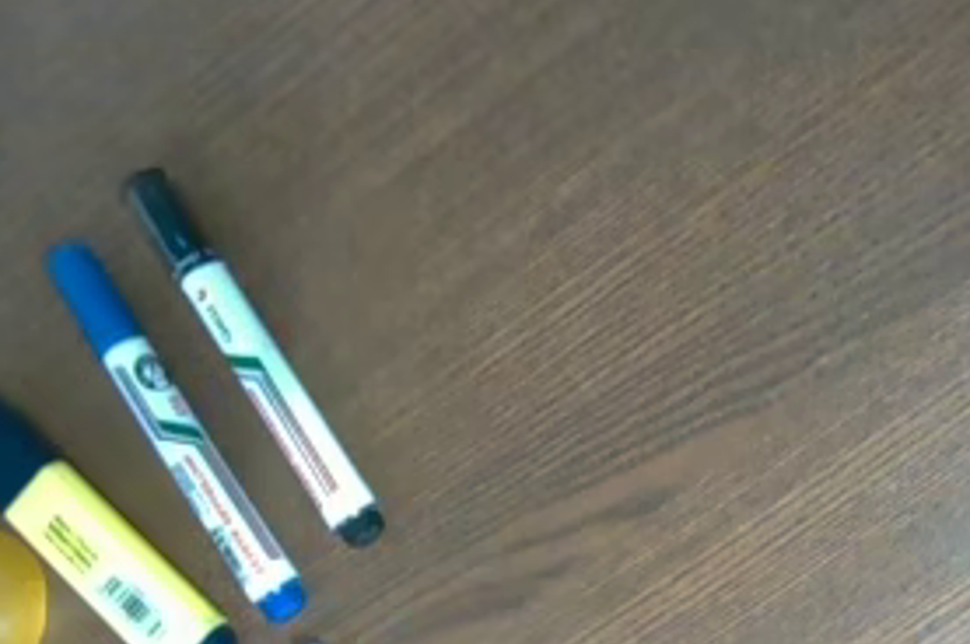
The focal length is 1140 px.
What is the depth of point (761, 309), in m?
0.343
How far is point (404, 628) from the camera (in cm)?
35.0
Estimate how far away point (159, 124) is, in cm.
37.8
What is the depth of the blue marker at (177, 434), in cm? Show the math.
Physical size ~ 14.1 cm
Edges: (60, 245), (291, 616)
Apparent size = sqrt((291 - 60)**2 + (616 - 245)**2) = 437 px
Distance from the camera = focal length * physical size / apparent size = 1140 * 14.1 / 437 = 36.8 cm
